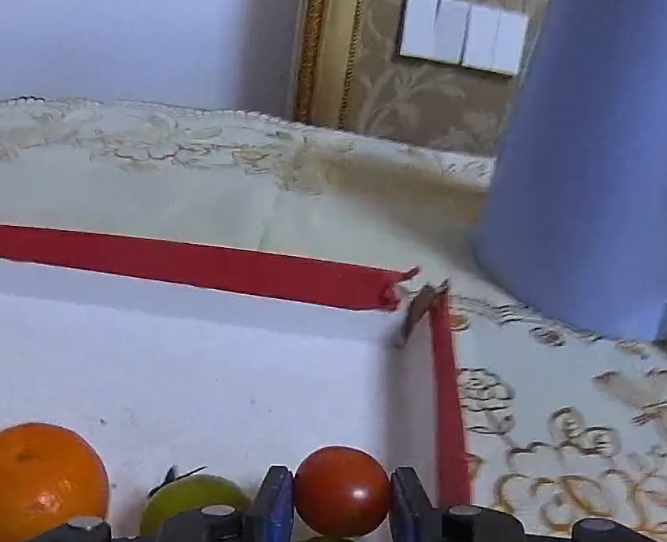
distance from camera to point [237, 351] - 0.241 meters.
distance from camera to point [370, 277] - 0.248 meters.
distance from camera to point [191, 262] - 0.249 meters.
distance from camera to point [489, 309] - 0.308 meters.
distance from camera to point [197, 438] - 0.199 meters.
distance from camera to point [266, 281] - 0.250 meters.
